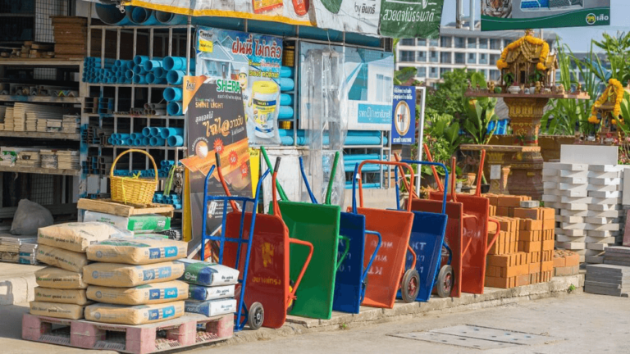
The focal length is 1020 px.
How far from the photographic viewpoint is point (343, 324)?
35.2 feet

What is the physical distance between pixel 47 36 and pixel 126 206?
385cm

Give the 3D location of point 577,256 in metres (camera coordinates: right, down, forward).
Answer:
(3.86, 1.17, 15.09)

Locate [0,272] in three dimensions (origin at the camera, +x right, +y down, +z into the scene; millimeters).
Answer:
(-3499, 1063, 11391)

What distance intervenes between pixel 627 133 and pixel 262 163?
50.7ft

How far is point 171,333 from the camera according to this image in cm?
886

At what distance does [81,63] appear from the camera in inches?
503

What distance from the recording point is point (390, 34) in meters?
15.7

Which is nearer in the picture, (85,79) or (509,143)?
(85,79)

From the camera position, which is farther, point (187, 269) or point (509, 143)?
point (509, 143)

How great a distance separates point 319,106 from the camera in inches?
579

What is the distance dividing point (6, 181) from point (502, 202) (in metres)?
6.98

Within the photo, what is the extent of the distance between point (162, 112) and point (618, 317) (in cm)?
609

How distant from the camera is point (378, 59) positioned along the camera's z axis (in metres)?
16.2

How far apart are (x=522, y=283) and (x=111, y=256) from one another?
6760 millimetres

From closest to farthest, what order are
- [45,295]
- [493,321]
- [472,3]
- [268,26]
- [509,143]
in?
1. [45,295]
2. [493,321]
3. [268,26]
4. [472,3]
5. [509,143]

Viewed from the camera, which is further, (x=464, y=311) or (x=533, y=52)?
(x=533, y=52)

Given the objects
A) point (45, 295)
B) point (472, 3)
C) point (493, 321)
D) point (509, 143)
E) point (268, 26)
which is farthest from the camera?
point (509, 143)

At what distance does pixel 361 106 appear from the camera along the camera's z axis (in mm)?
15789

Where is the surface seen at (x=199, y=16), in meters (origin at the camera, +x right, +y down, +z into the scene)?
(-1.41, -1.96, 12.52)

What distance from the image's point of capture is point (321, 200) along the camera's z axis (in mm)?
14906

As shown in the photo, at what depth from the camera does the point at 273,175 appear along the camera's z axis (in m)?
9.75

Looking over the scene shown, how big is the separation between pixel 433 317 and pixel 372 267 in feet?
3.36
